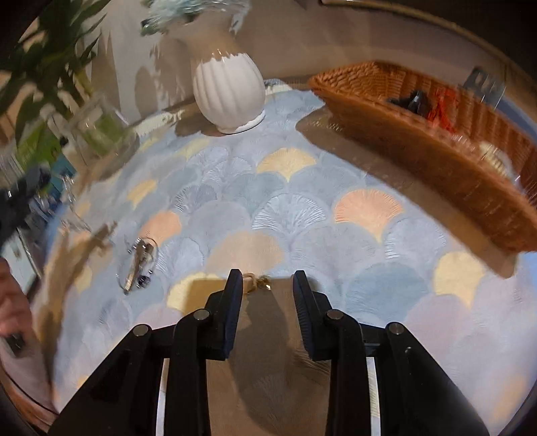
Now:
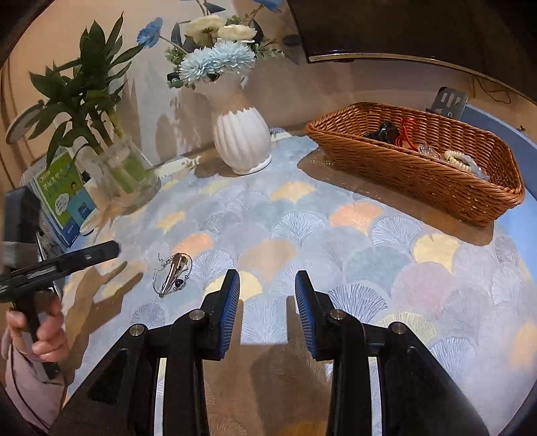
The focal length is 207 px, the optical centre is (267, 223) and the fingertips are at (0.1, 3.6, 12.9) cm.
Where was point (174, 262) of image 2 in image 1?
[137, 251]
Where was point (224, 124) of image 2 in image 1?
[204, 74]
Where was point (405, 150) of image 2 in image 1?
[435, 132]
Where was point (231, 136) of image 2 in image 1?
[213, 88]
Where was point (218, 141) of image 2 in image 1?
[198, 94]
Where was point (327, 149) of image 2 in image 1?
[336, 111]
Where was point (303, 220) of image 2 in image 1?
[296, 208]
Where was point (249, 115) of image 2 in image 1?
[238, 62]
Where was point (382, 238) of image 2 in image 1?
[398, 250]
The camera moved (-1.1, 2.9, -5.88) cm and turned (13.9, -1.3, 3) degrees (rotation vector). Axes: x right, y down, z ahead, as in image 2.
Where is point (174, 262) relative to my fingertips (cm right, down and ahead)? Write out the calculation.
Match in image 1: (137, 251)
Lens distortion: large, but it mostly cancels out here
Without the rotation = (137, 251) rotated by (-13.9, 1.3, -3) degrees = (138, 311)
Parallax in y = 311 - 262 = 49 px
Pixels from centre = 311 - 223 = 88 px
Depth = (focal length × move down - pixels from centre × move ahead) / parallax = (207 × 2.9 - 88 × (-5.88)) / 49 = (600.3 - (-517.44)) / 49 = 1117.74 / 49 = 22.8 cm
Right of the camera ≈ -11.2 cm
Down from the camera ≈ 4.7 cm
Offset = (right, down, depth) - fingertips = (-11.2, 4.7, 22.8) - (0.1, 3.6, 12.9) = (-11.3, 1.1, 9.9) cm
Between the fingers? no
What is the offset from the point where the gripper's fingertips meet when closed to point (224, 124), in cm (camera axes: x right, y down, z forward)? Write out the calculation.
Match in image 1: (204, 74)
Lens distortion: too large to triangulate
Depth ≈ 28.3 cm
Right of the camera ≈ -6.6 cm
Down from the camera ≈ -14.9 cm
Offset = (right, down, depth) - fingertips = (-6.6, -14.9, 28.3) - (0.1, 3.6, 12.9) = (-6.7, -18.5, 15.4) cm
Between the fingers? no
